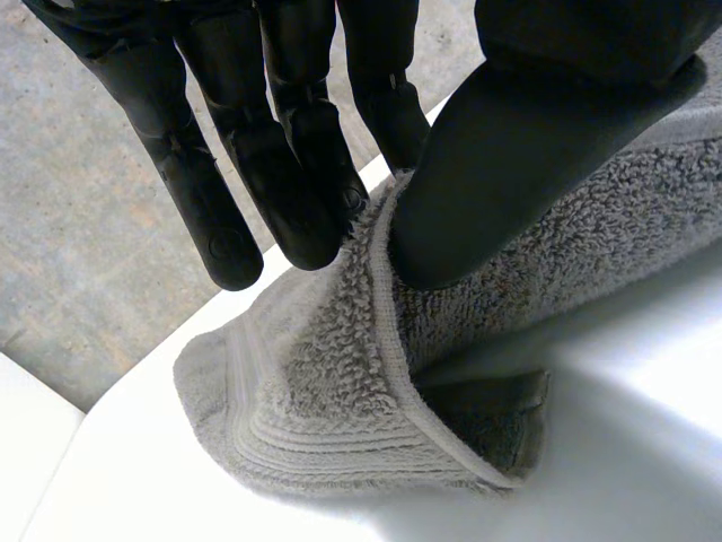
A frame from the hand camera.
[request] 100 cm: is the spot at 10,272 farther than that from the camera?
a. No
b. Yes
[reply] a
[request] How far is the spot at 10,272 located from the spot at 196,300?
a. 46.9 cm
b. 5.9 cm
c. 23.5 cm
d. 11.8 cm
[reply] c
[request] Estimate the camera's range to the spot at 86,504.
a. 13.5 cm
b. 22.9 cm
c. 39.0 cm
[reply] c
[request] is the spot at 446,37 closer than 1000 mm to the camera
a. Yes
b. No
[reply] a
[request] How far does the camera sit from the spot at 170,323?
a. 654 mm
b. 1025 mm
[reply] a
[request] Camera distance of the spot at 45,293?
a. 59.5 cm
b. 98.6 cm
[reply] a
